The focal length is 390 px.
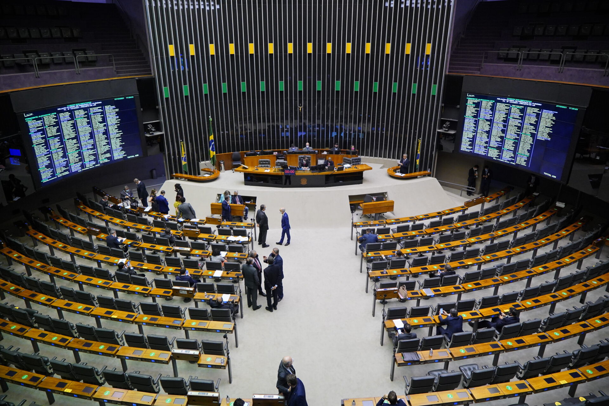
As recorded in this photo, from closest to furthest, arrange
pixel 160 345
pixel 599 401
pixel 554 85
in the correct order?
pixel 599 401
pixel 160 345
pixel 554 85

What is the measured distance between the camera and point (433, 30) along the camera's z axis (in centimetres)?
1661

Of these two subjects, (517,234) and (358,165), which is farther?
(358,165)

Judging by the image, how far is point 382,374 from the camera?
7461 mm

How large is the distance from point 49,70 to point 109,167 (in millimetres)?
5067

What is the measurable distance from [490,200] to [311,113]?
29.2 feet

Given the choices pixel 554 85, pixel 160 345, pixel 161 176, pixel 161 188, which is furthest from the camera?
pixel 161 176

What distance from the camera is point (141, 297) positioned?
9891mm

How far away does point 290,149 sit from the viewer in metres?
18.4

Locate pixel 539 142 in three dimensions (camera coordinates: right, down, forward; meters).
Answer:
(7.75, -2.00, 12.98)

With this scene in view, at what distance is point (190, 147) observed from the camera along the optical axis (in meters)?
17.7

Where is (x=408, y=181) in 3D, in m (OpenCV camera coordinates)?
(4.13, -0.85, 15.62)

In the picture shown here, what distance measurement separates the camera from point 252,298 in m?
9.14

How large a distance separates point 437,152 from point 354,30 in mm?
6626

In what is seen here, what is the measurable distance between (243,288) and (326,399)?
4107 mm

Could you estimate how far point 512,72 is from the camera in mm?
14703

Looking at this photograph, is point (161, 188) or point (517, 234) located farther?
point (161, 188)

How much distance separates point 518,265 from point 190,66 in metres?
14.5

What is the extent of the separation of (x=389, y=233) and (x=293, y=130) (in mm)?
9026

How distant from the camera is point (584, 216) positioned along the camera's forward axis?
12.7 m

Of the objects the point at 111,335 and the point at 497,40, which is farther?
the point at 497,40

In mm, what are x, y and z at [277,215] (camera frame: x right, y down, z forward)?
(-968, 441, 14227)

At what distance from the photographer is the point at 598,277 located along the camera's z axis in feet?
31.1
